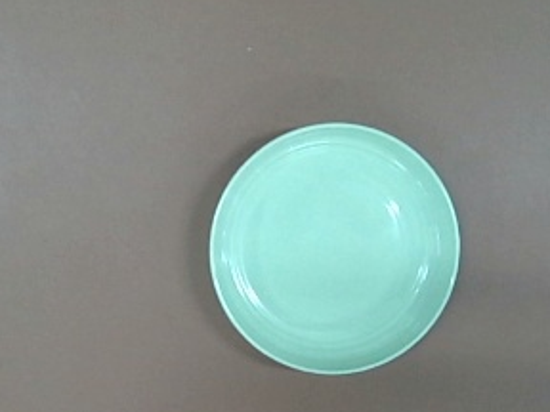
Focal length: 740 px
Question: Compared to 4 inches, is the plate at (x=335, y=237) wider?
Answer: yes

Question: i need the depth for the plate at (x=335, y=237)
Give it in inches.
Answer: approx. 24.0 inches

